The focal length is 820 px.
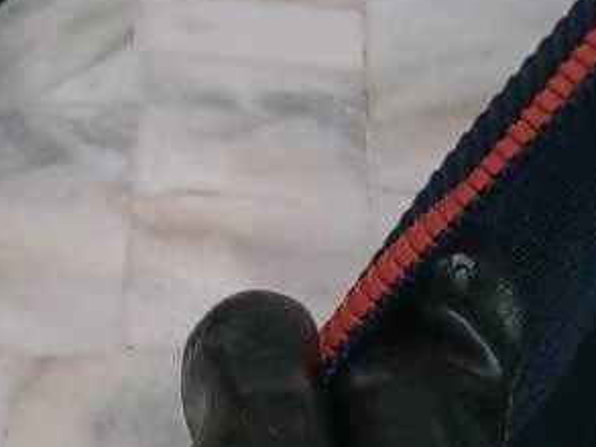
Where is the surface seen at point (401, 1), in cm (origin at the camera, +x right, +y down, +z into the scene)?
(13.2, -28.2, 109.5)

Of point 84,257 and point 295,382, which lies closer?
point 295,382

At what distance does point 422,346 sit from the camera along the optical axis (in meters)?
0.081

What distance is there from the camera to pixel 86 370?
0.798 metres

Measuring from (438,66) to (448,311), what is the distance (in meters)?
0.982

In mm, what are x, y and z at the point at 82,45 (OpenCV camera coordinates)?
(-272, -222, 1047)

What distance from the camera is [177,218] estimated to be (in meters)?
0.901

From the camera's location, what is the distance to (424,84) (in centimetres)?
101.4

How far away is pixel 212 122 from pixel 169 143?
0.057 meters

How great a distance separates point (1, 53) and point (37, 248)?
306 millimetres

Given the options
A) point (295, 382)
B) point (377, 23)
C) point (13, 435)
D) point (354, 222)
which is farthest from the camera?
point (377, 23)

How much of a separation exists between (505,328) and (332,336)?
0.057 ft

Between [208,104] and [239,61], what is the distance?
0.078m

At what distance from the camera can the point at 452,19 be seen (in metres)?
1.077

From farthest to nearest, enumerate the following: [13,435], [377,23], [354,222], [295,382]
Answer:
[377,23] > [354,222] > [13,435] > [295,382]

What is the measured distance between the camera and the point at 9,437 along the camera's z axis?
0.758 m

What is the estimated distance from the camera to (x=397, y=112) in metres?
0.989

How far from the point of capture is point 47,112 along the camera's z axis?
0.984 m

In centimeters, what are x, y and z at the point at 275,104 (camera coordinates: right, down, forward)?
(-2.7, -13.8, 99.3)

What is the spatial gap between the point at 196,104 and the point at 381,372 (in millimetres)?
938

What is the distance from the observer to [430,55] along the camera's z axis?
1040 mm

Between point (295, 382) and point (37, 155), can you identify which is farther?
point (37, 155)

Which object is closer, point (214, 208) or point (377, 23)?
point (214, 208)
